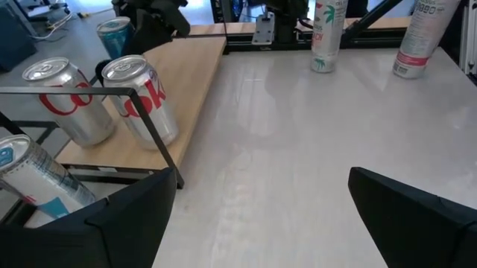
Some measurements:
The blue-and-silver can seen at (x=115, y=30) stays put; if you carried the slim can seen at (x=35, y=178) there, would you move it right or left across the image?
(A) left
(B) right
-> (B) right
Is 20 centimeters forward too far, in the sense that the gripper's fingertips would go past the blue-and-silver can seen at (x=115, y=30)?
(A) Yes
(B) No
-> (B) No
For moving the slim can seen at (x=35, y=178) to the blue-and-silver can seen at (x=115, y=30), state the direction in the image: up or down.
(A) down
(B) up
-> (B) up
